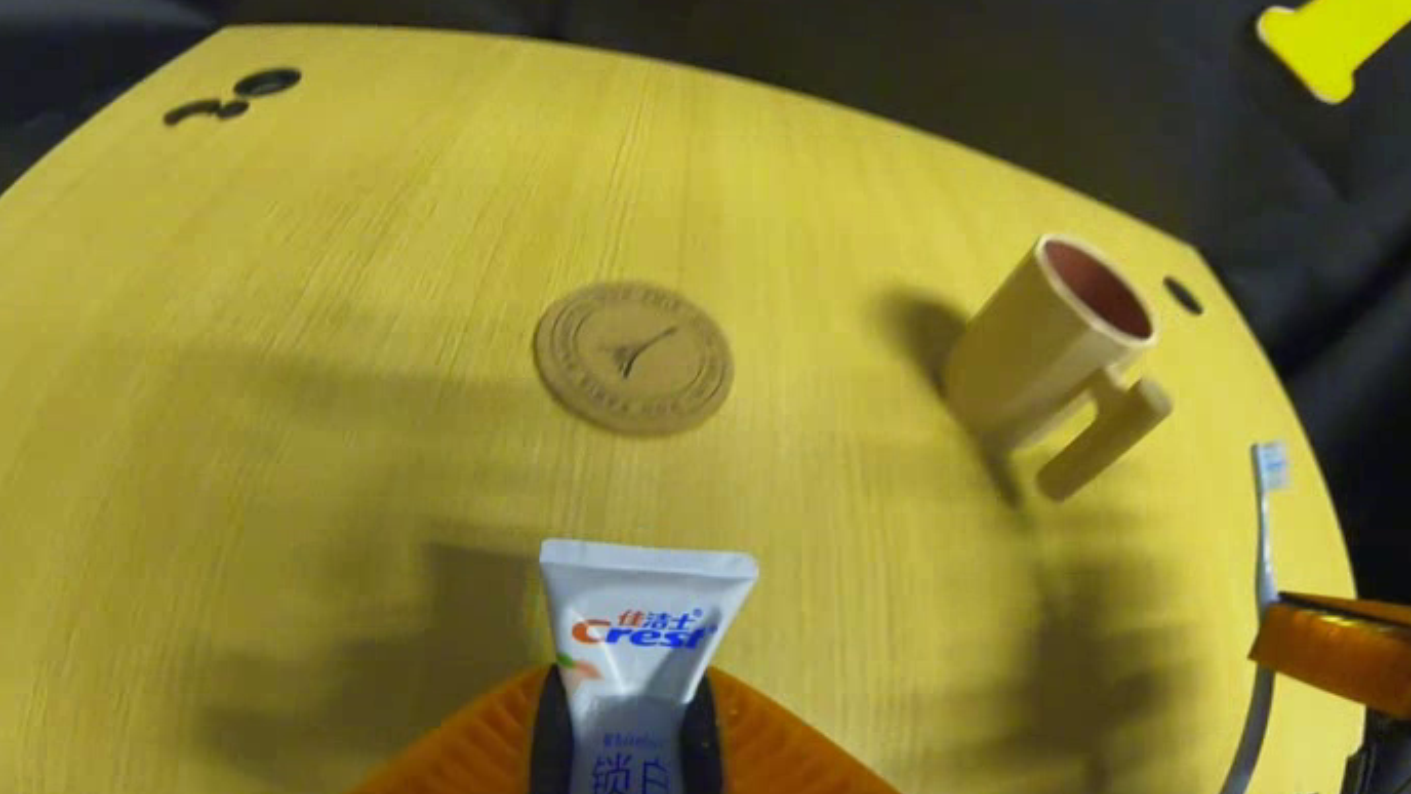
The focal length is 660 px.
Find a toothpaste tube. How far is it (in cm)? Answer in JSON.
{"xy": [642, 604], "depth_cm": 12.9}
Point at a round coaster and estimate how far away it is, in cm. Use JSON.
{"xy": [632, 347], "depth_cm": 30.1}
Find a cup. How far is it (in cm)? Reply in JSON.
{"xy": [1061, 333], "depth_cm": 24.4}
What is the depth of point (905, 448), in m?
0.298
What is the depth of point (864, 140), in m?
0.507
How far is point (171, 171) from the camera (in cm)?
31.8
